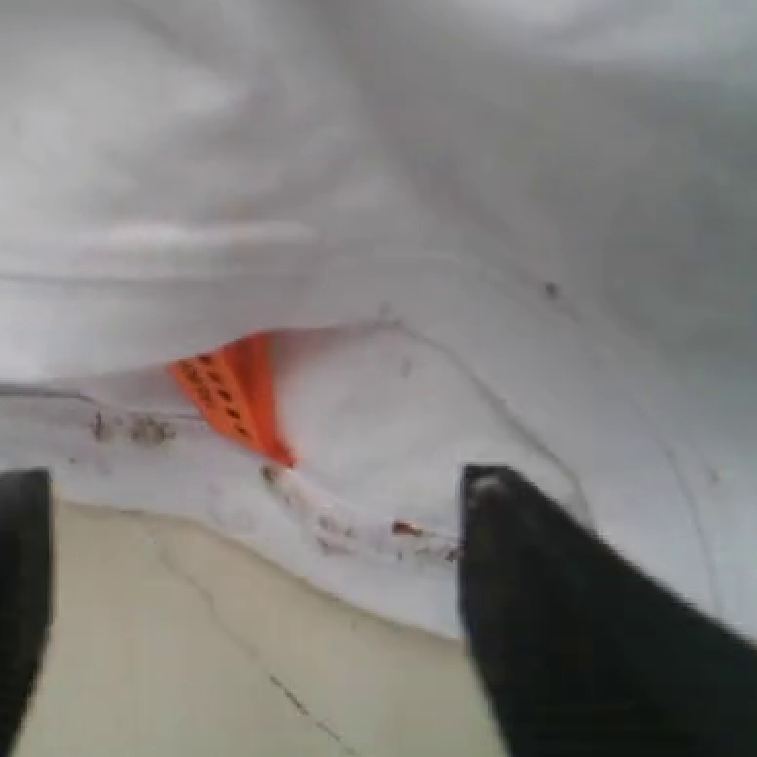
Which side of the fingers is the orange tag at (231, 385) on, and how far over?
Roughly 0.4 cm to the left for the orange tag at (231, 385).
would 2.6 cm of forward travel leave the gripper short of the orange tag at (231, 385)
(Y/N)
Y
